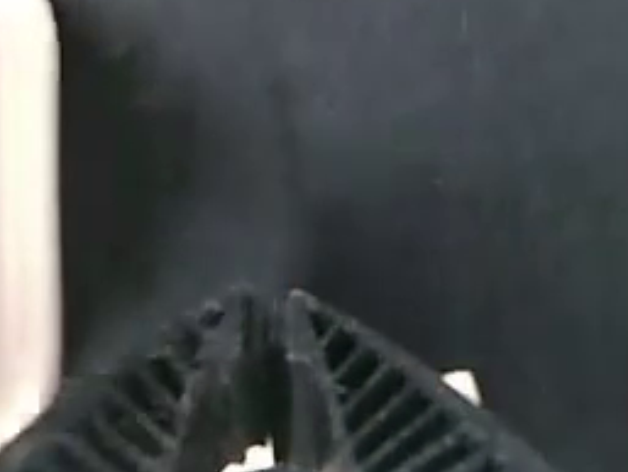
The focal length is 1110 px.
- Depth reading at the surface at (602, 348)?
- 12.3 centimetres.
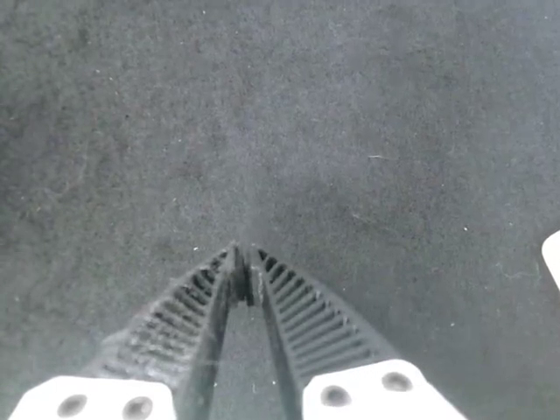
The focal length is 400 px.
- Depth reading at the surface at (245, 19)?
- 16.6 centimetres.
